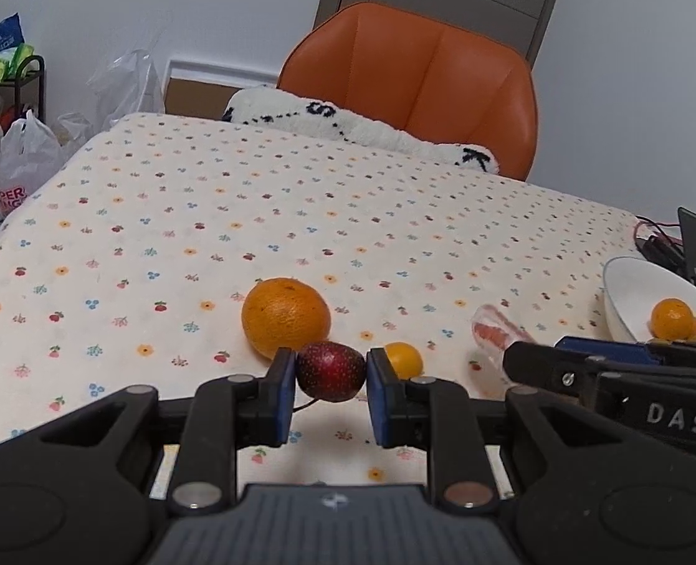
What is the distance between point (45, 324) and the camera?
194 mm

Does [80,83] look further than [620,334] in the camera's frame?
Yes

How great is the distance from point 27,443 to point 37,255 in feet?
0.698

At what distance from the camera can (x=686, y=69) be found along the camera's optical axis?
2.979ft

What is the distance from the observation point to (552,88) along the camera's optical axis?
4.914 ft

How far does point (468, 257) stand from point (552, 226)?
6.71 inches

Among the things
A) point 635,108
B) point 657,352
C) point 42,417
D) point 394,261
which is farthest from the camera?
point 635,108

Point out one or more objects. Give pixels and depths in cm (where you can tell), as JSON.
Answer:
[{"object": "small dark red fruit", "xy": [331, 370], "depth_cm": 14.4}, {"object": "big orange", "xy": [286, 316], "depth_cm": 20.6}, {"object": "small yellow-orange fruit", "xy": [404, 360]}, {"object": "flowered tablecloth", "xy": [214, 232], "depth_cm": 29.8}]

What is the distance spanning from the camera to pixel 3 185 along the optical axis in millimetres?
1083

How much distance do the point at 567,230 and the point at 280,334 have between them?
0.390 meters

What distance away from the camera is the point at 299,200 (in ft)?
1.184

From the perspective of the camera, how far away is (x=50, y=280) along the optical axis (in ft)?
0.715

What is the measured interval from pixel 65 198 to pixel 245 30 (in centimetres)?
142.0

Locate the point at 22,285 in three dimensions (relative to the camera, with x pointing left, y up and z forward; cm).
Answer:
(17.6, -0.5, 20.7)

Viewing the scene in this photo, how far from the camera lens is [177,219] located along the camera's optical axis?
299 mm

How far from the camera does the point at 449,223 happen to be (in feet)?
1.317

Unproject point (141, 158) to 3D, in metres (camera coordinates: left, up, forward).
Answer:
(0.174, 0.102, 0.353)

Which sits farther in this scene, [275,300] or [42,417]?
[275,300]
